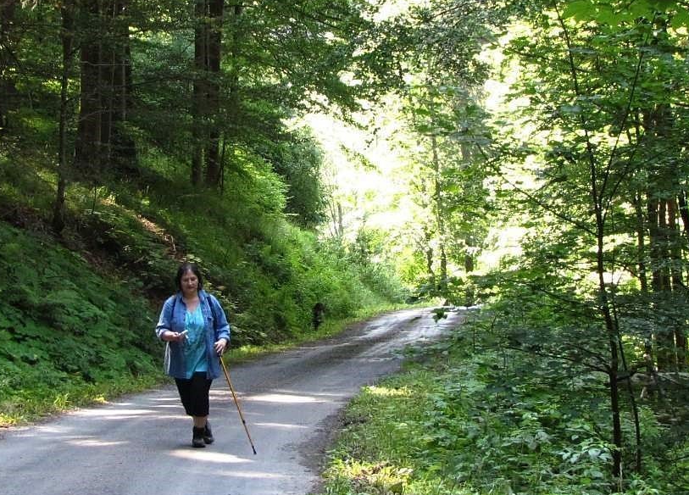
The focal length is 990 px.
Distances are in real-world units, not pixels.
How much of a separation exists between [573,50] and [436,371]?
8810 mm

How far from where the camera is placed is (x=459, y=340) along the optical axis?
958 cm

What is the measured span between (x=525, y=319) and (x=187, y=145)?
14784mm

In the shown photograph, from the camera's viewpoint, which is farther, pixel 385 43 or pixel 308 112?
pixel 308 112

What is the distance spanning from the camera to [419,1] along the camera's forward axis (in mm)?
20771

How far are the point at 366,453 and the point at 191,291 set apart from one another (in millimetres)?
2442

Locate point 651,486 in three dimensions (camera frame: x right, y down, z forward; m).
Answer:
(2.36, 1.84, 7.79)

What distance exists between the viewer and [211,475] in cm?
884

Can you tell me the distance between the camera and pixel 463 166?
9.28 m

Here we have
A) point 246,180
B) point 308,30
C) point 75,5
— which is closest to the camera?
point 75,5

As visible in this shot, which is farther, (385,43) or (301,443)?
(385,43)

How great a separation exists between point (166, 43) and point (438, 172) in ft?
60.9

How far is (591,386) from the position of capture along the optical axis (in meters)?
9.00

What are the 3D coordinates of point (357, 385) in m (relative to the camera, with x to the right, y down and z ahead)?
(0.20, 2.28, 16.54)

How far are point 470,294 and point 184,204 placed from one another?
17275 millimetres

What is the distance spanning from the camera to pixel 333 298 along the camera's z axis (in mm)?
31719

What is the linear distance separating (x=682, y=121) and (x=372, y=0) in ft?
46.9

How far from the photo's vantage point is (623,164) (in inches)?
324

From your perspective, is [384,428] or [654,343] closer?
[654,343]

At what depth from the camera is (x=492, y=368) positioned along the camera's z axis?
365 inches

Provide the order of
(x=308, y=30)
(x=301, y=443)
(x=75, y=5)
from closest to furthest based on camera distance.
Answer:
(x=301, y=443)
(x=75, y=5)
(x=308, y=30)

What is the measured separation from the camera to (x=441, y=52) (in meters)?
18.4

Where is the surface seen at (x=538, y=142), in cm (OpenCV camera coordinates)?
(171, -93, 882)
